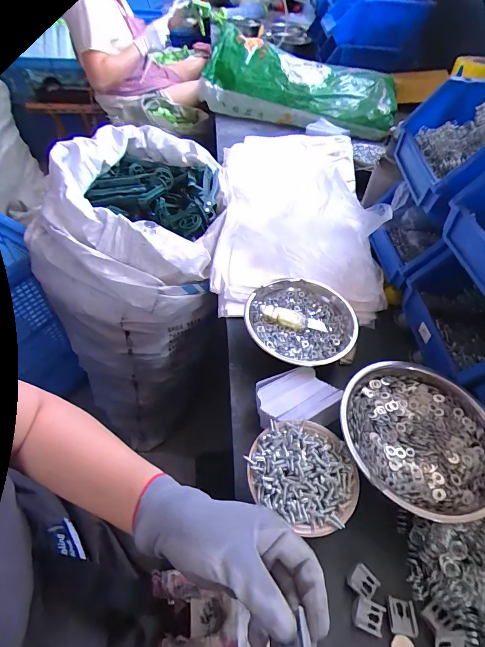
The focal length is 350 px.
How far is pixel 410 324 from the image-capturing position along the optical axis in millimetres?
563

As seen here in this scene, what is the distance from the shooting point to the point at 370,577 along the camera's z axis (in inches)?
14.49

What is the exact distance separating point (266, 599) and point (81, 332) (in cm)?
64.7

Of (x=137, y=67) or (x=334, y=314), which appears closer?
(x=334, y=314)

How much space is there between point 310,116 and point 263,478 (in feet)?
3.55

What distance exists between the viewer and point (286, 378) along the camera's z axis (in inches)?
19.05

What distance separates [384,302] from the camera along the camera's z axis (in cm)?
63.2

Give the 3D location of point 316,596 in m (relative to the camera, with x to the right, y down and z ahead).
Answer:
(0.051, 0.189, 0.245)

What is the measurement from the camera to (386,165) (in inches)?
27.94

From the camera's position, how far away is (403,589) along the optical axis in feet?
1.21

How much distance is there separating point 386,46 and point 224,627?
1.67m

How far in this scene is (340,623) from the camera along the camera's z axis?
13.79 inches

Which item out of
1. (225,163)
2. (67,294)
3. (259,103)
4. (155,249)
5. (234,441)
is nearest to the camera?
(234,441)

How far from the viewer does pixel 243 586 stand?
241mm

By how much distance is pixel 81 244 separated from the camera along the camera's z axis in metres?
0.61

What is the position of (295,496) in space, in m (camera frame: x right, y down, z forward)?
(0.057, 0.184, 0.376)

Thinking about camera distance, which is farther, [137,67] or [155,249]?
[137,67]

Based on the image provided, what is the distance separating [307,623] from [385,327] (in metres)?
0.47

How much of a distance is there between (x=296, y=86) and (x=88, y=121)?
3.943 feet

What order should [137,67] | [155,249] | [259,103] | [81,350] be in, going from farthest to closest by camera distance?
[137,67] > [259,103] > [81,350] > [155,249]

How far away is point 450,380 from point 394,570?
235 mm

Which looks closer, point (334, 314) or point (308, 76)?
point (334, 314)

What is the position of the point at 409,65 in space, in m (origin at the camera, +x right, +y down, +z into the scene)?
(0.628, -0.967, 1.323)
